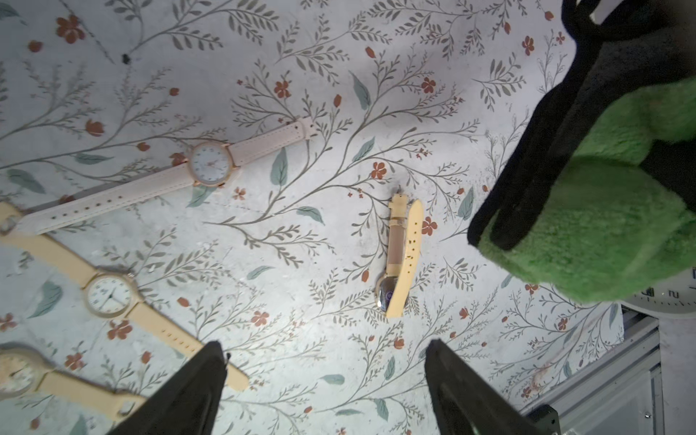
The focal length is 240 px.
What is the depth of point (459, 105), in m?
0.228
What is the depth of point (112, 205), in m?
0.172
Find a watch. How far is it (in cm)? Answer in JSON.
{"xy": [211, 166], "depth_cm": 18.3}
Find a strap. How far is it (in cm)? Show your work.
Location: (257, 147)
Edges: (232, 156), (315, 126)
Size in pixels = sqrt((315 - 232)^2 + (156 - 126)^2) = 88 px
True size: about 6.8 cm
Depth = focal length * true size / size in pixels = 240 * 6.8 / 88 = 18.5 cm
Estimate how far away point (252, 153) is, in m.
0.189
